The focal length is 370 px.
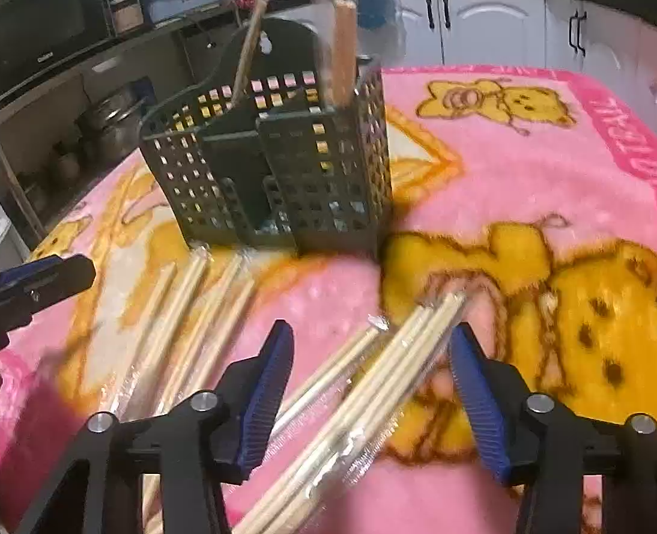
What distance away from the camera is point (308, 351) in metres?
0.209

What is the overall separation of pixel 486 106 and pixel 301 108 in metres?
0.281

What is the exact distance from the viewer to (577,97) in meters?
0.392

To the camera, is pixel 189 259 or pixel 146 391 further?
pixel 189 259

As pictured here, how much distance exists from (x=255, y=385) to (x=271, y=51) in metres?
0.240

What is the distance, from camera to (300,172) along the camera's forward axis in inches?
8.72

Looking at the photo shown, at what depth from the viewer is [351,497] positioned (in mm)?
143

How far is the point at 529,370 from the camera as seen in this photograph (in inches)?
6.48

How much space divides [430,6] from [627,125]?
1085 mm

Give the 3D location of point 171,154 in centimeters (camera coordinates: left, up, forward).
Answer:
(11.7, 7.9, 24.4)

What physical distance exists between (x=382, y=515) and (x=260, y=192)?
21.8 centimetres

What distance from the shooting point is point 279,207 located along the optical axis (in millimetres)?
249

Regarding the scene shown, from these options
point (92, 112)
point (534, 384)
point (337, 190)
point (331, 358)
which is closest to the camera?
point (534, 384)

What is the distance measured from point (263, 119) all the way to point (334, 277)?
111mm

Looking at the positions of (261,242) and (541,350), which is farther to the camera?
(261,242)

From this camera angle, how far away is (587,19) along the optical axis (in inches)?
22.34

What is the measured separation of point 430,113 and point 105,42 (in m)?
0.934

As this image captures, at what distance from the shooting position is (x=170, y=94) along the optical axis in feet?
4.877

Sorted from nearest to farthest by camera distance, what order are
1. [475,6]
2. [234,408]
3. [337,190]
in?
[234,408], [337,190], [475,6]

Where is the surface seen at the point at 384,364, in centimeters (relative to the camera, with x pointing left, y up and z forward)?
(-2.8, -5.1, 18.6)

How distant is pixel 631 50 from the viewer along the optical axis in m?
0.393

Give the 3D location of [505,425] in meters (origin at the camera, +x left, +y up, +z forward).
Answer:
(-0.038, -0.036, 0.070)

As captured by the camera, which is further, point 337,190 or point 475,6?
point 475,6
